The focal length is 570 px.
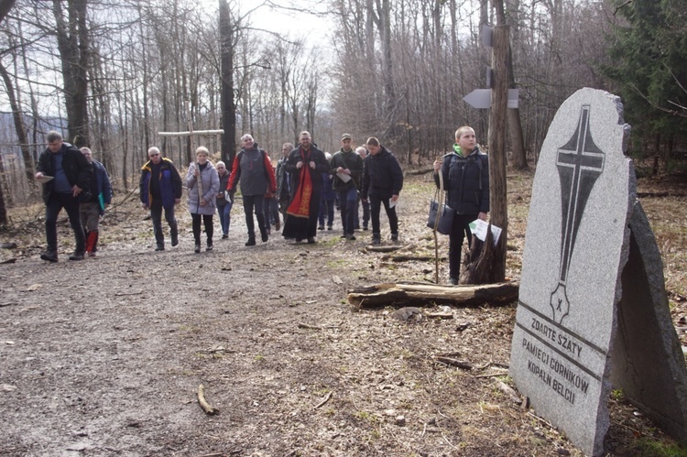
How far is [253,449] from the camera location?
134 inches

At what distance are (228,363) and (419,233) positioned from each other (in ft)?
26.5

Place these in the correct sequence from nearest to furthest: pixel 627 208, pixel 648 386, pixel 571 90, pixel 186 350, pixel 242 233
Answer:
pixel 627 208 → pixel 648 386 → pixel 186 350 → pixel 242 233 → pixel 571 90

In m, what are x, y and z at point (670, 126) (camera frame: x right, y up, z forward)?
(9.07, 2.82, 15.79)

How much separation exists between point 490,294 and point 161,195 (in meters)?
7.35

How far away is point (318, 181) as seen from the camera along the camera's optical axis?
11430 mm

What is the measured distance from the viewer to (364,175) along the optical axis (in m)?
11.0

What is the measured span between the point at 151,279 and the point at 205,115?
1428 inches

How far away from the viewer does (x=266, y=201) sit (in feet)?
44.8

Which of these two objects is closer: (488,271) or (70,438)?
(70,438)

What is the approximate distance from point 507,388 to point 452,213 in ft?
10.3

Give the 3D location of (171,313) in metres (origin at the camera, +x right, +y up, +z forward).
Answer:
(-1.93, -0.96, 6.39)

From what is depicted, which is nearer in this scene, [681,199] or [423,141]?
[681,199]

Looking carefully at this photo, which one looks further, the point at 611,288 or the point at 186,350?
the point at 186,350

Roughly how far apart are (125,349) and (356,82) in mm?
32710

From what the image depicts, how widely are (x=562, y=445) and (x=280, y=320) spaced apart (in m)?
3.28

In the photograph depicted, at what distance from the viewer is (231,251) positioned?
36.1 feet

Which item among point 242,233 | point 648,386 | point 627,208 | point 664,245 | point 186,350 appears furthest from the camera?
point 242,233

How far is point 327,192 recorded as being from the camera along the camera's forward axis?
1407cm

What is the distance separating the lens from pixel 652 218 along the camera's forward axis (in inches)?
501

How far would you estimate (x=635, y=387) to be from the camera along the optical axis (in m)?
3.83

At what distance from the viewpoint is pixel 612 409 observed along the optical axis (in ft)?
12.9

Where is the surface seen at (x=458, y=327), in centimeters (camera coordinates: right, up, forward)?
(112, -96, 554)
